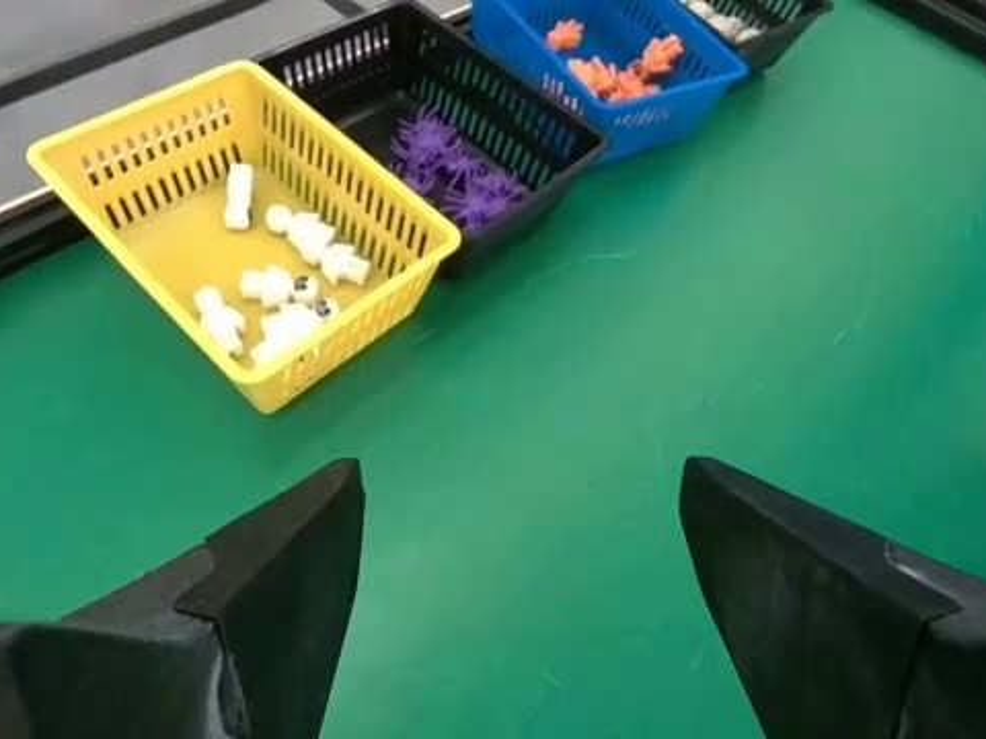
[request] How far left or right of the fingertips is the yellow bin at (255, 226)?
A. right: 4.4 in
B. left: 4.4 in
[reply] B.
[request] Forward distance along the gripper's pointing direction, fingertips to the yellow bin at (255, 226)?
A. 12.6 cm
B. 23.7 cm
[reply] B.
